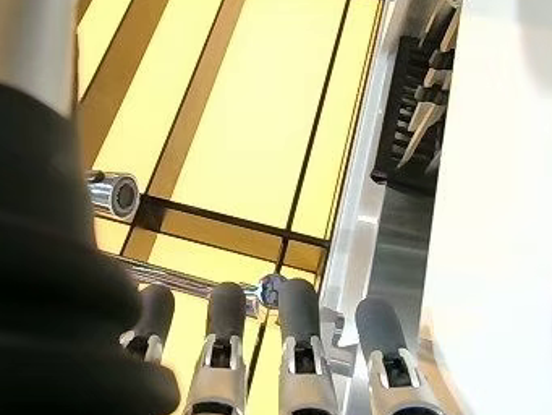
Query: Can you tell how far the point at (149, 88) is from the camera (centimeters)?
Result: Around 85.1 centimeters.
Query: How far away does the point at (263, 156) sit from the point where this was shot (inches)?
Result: Roughly 31.6 inches.
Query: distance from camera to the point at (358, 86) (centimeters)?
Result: Looks like 86.0 centimeters.
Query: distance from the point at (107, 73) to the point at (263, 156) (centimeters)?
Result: It comes to 32.6 centimeters.
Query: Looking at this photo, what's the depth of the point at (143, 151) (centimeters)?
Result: I'd say 79.6 centimeters.
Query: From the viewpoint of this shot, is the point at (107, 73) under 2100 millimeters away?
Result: Yep
